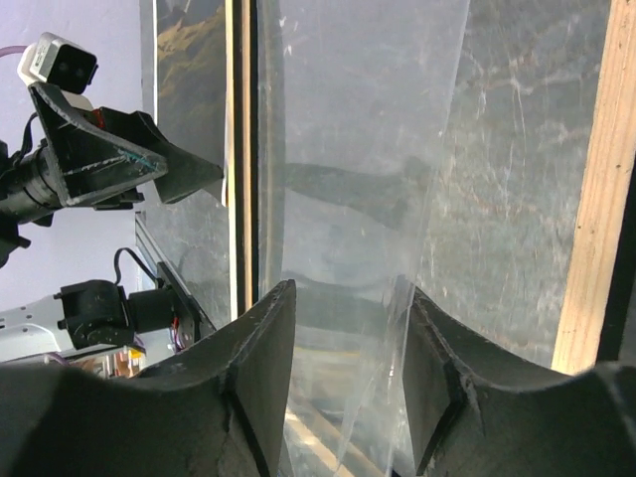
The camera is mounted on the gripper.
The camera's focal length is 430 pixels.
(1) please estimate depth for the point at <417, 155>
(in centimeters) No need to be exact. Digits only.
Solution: 23
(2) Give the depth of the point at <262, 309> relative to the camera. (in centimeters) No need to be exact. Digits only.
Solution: 11
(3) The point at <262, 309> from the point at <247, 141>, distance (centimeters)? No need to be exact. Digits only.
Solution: 31
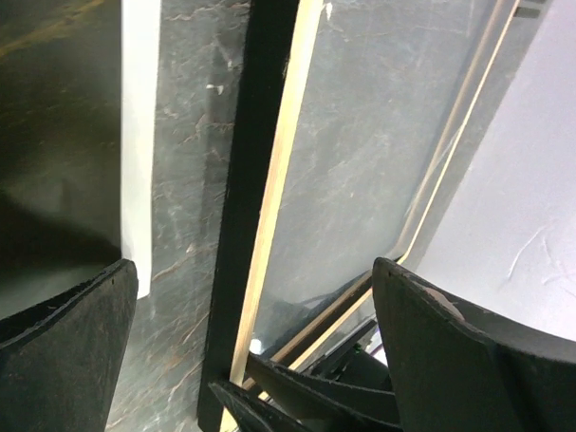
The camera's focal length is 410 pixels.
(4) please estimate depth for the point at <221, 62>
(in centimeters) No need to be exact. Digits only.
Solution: 15
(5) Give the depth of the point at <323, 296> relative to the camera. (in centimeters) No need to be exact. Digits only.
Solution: 39
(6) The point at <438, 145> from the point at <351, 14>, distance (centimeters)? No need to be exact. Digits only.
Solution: 30
